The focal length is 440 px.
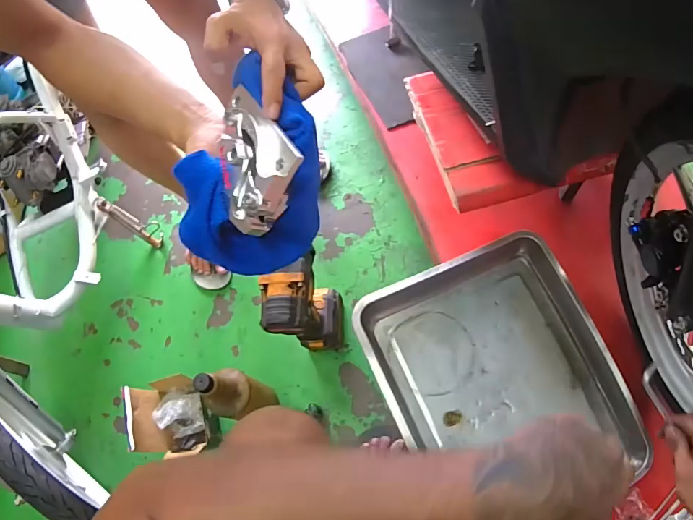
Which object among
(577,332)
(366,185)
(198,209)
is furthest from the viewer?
(366,185)

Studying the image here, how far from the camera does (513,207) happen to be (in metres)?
0.773

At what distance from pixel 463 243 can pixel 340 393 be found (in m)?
0.367

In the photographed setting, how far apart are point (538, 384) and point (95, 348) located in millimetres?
1012

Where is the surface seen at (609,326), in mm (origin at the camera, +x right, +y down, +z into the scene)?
(432, 103, 628)

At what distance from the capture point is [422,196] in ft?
2.662

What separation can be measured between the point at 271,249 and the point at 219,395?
1.245 ft

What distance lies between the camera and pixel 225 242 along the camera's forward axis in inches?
15.09

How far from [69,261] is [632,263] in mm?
1410

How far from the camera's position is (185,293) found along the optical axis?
0.986 m

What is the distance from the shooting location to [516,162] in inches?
21.02

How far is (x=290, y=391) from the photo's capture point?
2.811 feet

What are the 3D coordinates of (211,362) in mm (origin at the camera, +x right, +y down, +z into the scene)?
(-291, 223, 913)

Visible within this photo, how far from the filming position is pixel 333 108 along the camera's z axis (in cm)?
115.6

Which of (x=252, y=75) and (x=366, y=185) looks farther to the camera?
(x=366, y=185)

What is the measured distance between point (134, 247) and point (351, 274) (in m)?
0.591

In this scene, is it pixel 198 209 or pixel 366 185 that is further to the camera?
pixel 366 185

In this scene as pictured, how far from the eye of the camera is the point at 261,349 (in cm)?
90.4

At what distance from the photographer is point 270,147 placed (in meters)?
0.343

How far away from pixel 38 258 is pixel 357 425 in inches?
42.26

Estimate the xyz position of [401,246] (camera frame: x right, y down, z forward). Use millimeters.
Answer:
(116, -29, 942)

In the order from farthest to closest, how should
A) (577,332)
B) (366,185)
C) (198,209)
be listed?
(366,185) > (577,332) > (198,209)
